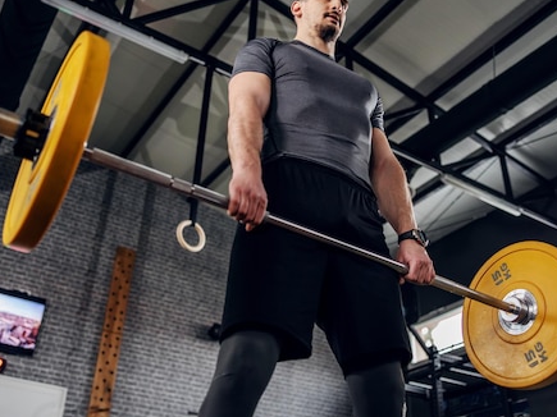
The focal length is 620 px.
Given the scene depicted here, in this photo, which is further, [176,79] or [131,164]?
[176,79]

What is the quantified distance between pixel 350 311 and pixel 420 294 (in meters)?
7.08

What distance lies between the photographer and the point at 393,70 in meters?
5.70

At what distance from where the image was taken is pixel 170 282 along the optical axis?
6.51 metres

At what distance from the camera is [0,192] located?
5874 mm

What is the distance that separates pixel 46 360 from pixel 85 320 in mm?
508

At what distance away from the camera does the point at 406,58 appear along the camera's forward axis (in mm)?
5572

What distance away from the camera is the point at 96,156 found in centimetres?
100

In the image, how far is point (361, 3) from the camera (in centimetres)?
511

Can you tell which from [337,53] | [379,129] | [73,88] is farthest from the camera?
[337,53]

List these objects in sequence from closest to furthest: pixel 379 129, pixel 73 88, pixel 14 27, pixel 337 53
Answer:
1. pixel 73 88
2. pixel 379 129
3. pixel 14 27
4. pixel 337 53

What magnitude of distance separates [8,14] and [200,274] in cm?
345

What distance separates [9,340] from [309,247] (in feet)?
16.2

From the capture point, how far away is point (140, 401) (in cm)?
577

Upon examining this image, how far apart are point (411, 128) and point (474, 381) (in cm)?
281

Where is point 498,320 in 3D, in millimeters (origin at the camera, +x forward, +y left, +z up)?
(1773, -631, -320)

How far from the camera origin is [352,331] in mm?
1140

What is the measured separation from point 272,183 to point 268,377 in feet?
1.30

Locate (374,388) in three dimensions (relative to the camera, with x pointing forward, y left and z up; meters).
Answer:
(1.12, -0.17, -0.33)

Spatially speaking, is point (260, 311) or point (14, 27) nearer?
point (260, 311)

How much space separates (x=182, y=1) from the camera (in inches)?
202

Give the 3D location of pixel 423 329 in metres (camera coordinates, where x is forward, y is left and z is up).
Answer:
(7.54, -1.76, -1.47)
